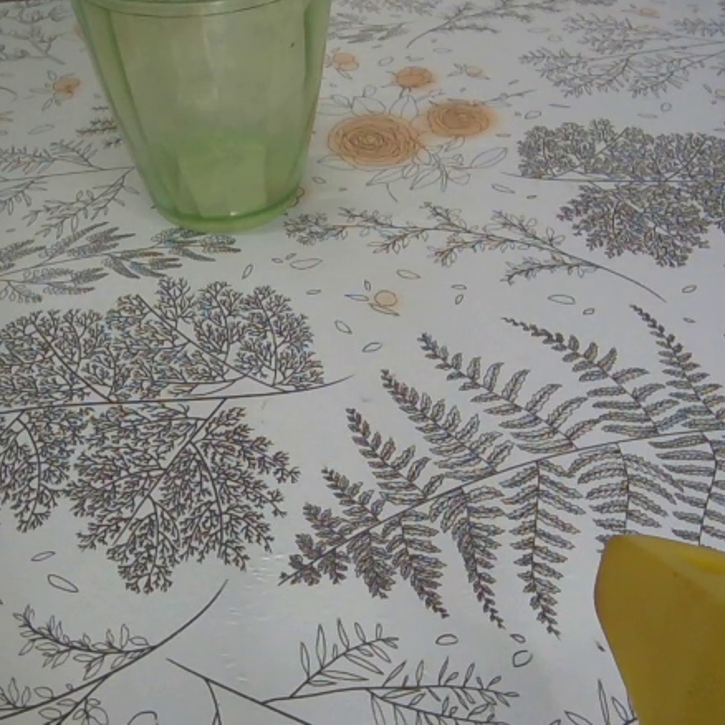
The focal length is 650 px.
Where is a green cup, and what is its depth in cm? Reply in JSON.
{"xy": [202, 22], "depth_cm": 17.3}
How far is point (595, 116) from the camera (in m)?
0.286
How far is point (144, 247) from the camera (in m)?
0.243
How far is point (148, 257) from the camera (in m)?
0.239
